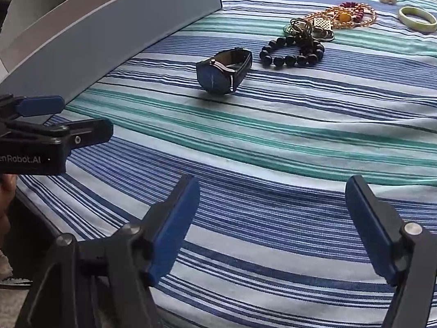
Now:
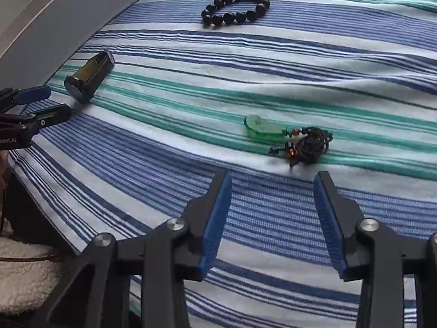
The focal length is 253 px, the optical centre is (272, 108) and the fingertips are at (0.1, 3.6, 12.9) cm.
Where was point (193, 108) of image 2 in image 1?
[275, 143]
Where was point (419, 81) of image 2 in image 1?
out of view
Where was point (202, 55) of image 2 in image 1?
[271, 94]
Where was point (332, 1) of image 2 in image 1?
[376, 52]
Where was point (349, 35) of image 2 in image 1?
[397, 82]
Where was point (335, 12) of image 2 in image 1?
[380, 62]
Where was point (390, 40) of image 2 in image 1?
[428, 86]
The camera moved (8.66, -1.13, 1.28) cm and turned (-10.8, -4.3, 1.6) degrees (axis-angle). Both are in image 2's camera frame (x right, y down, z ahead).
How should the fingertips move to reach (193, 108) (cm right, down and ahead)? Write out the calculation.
In image 1: (275, 143)
Lens distortion: small
Corrected for the turn = (275, 143) rotated by (10.8, 4.3, -1.6) degrees = (294, 95)
Shift in x = 294 − 193 = 101 px
Pixels from centre = 294 − 272 = 22 px
Depth = (focal length × move right − pixels from centre × move ahead) ÷ shift = (253 × 8.66 − 22 × 1.28) ÷ 101 = (2190.98 − 28.16) ÷ 101 = 2162.82 ÷ 101 = 21.4 cm
Right of the camera ≈ -6.9 cm
Down from the camera ≈ 0.0 cm
Offset = (right, down, depth) − fingertips = (-6.9, 0.0, 21.4) − (0.1, 3.6, 12.9) = (-7.0, -3.6, 8.5) cm
Between the fingers? no
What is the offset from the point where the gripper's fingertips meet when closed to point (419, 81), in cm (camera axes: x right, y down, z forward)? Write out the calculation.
In image 1: out of view, so can't triangulate
Depth by eye ≈ 17.9 cm
Right of the camera ≈ 12.0 cm
Down from the camera ≈ -2.2 cm
Offset = (right, down, depth) − fingertips = (12.0, -2.2, 17.9) − (0.1, 3.6, 12.9) = (11.9, -5.8, 5.0) cm
Between the fingers? no
